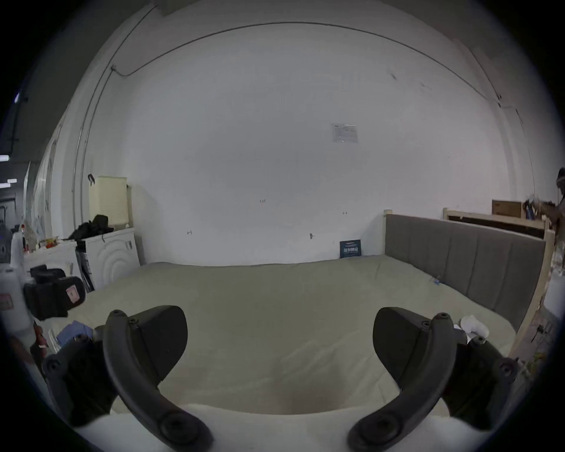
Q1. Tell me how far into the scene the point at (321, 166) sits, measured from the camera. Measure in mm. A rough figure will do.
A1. Around 1169 mm.

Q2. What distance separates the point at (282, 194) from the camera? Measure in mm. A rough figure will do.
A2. Around 1195 mm.

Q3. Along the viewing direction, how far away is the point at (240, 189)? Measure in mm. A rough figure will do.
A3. Around 1191 mm.

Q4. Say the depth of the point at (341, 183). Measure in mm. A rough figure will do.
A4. Around 1180 mm.

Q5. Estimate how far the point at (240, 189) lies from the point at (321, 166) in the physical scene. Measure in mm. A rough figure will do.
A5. Around 618 mm.

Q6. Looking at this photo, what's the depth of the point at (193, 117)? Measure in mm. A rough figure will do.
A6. Around 1117 mm.

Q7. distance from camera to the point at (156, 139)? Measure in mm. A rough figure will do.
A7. Around 1143 mm.

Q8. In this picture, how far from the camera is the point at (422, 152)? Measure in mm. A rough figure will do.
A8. Around 1107 mm.

